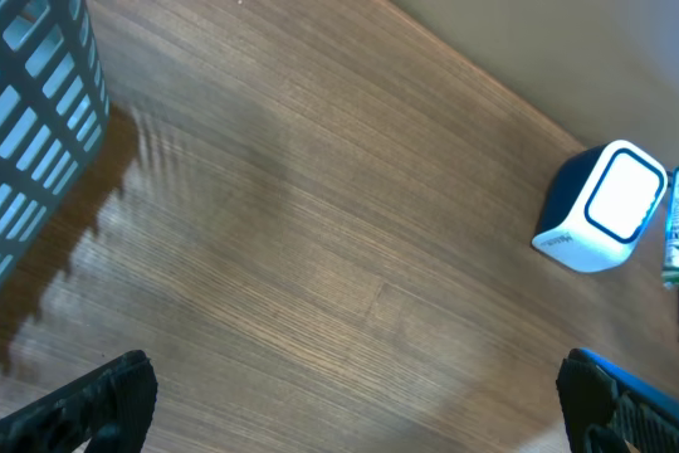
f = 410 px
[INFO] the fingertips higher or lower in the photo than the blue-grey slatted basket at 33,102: Lower.
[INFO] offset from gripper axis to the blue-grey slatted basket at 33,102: 163 mm to the left / 40 mm up.
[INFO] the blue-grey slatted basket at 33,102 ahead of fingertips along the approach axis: 138 mm.
